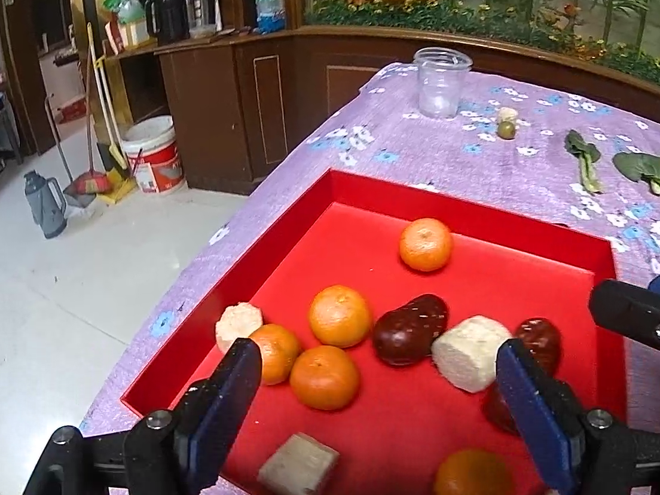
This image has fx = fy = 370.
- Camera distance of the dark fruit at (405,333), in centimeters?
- approximately 18.9 cm
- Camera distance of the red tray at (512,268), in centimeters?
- approximately 26.3 cm
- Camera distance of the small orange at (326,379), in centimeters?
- approximately 16.7 cm
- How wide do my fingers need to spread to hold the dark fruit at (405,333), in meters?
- approximately 0.030 m
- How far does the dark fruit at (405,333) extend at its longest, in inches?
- approximately 1.8 in
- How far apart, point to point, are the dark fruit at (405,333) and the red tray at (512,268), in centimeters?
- approximately 11.7 cm
